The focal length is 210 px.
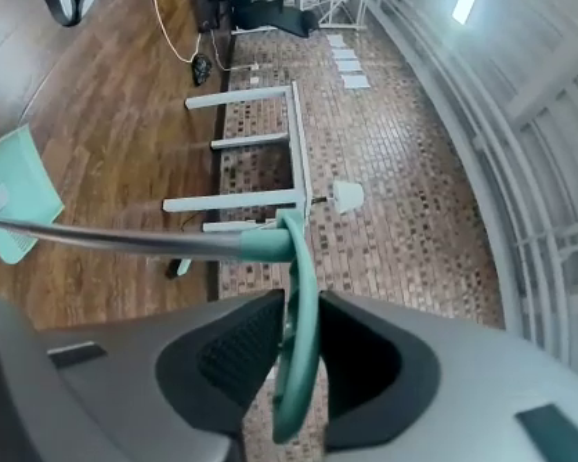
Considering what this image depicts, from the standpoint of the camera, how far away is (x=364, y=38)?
1.92 m

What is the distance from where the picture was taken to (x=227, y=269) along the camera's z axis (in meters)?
1.48

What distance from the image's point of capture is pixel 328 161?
1601 mm

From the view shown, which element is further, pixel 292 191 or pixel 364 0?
pixel 364 0

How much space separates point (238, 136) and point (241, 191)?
1.735 ft

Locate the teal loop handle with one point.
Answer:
(295,288)

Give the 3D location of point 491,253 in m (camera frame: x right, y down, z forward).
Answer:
(1.744, 0.295, 1.386)

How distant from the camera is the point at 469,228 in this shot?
1.44m

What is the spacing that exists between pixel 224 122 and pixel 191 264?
1280mm

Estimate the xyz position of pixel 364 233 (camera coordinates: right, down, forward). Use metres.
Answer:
(0.553, 0.027, 1.488)

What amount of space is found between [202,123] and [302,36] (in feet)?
3.94

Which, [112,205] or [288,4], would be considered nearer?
[112,205]

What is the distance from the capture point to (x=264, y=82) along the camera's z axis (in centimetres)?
179.1

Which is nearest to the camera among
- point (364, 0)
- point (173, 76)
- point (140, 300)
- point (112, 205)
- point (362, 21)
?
point (112, 205)

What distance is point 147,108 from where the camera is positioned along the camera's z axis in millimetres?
767

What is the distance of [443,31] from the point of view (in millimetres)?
1469

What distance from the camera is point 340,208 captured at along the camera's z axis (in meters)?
1.25

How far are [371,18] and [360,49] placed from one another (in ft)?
3.72
